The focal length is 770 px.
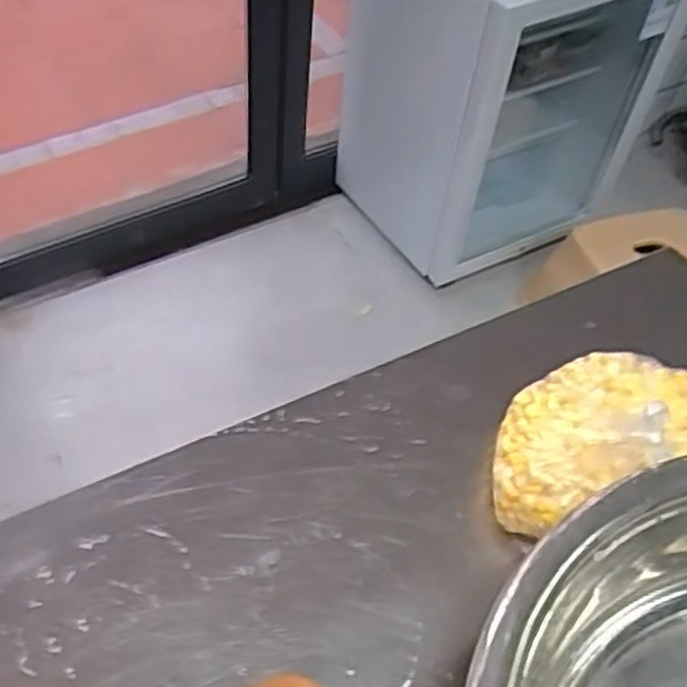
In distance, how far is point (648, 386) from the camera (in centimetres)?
56.8

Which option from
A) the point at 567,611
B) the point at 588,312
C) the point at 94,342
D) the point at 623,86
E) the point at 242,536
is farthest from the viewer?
the point at 623,86

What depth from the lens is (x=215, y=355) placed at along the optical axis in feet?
5.004

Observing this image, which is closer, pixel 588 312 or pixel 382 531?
pixel 382 531

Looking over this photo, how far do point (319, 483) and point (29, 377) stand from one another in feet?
3.656

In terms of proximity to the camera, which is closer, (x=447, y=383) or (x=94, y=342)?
(x=447, y=383)

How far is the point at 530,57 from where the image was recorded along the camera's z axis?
159.2 cm

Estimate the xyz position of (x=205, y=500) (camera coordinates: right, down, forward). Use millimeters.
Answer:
(-97, 109, 520)

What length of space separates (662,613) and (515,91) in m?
1.374

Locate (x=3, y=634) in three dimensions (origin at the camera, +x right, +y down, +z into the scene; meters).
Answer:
(-0.210, 0.181, 0.445)

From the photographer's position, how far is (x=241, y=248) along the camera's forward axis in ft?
5.742

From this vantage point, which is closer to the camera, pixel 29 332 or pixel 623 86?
pixel 29 332

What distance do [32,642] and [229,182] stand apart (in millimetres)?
1414

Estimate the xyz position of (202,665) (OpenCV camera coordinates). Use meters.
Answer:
(-0.086, 0.194, 0.452)

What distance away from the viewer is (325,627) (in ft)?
1.574

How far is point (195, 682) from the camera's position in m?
0.446

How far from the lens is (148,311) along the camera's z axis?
152.7cm

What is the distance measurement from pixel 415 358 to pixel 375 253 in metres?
1.227

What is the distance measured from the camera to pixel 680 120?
2.124 m

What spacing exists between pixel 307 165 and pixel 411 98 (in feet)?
1.272

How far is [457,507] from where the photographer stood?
0.542 m

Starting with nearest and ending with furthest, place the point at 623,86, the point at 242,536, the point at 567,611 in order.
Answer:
the point at 567,611, the point at 242,536, the point at 623,86

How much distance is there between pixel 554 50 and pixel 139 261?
0.950 meters
